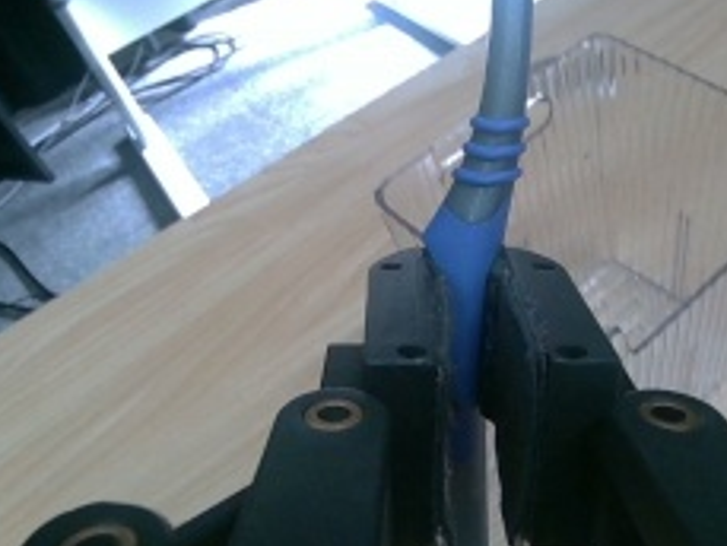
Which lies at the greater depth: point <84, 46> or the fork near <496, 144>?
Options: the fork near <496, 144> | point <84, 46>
point <84, 46>

